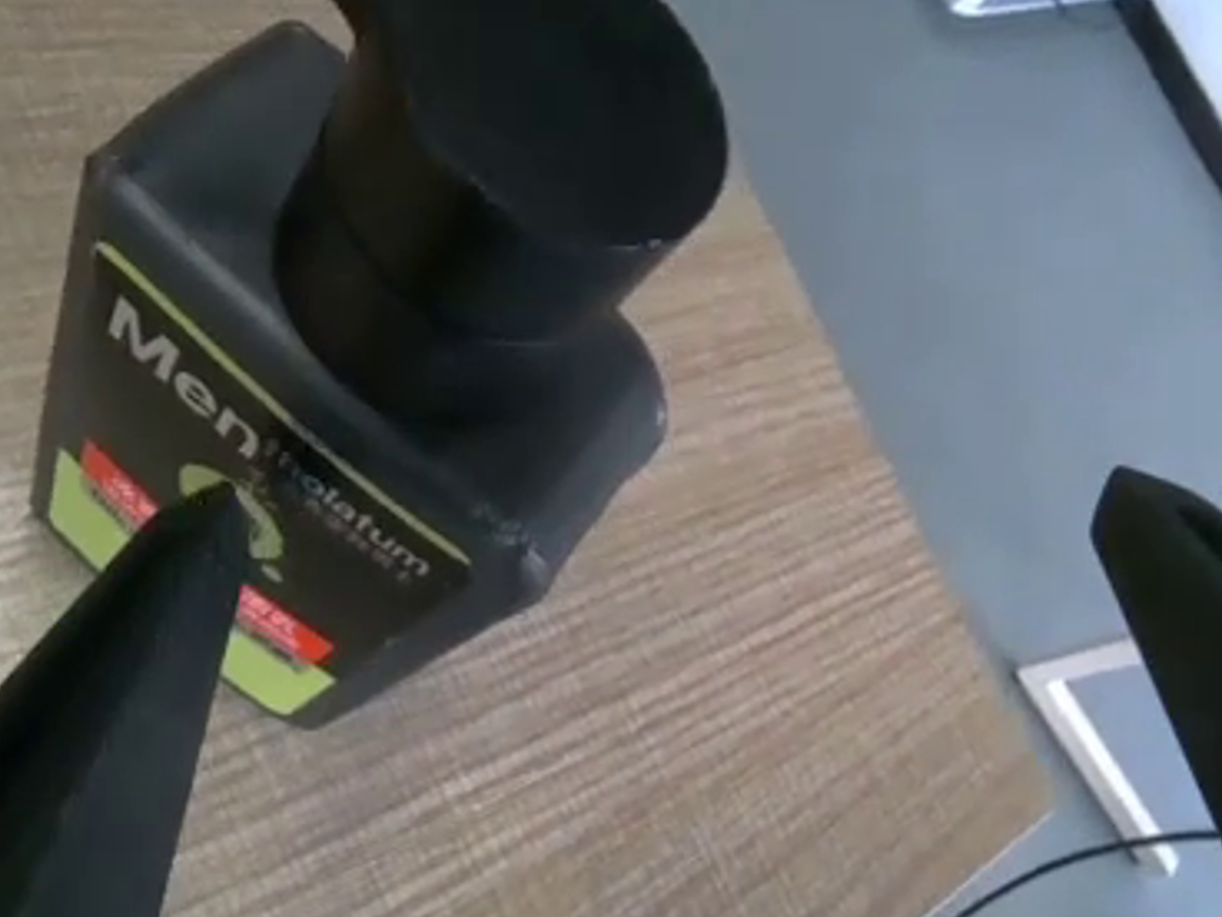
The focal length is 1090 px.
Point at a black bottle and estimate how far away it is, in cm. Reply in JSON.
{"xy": [380, 220], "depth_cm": 9.0}
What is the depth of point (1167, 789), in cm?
195.3
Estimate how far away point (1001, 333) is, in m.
2.081
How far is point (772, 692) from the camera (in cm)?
25.4
